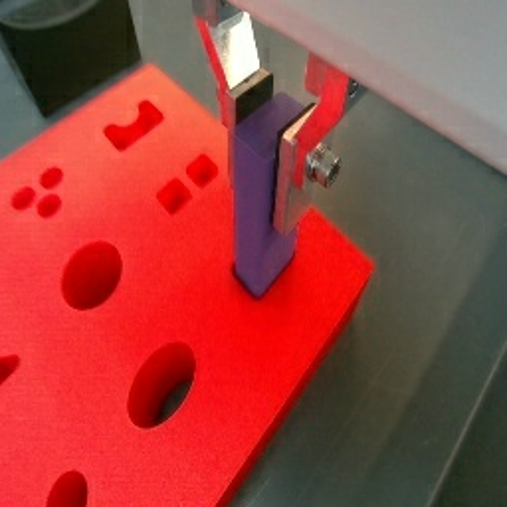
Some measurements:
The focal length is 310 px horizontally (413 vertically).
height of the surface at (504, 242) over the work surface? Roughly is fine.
0 millimeters
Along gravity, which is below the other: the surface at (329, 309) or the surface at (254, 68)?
the surface at (329, 309)
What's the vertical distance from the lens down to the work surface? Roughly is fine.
205 millimeters
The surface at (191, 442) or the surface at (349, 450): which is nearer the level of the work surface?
the surface at (349, 450)
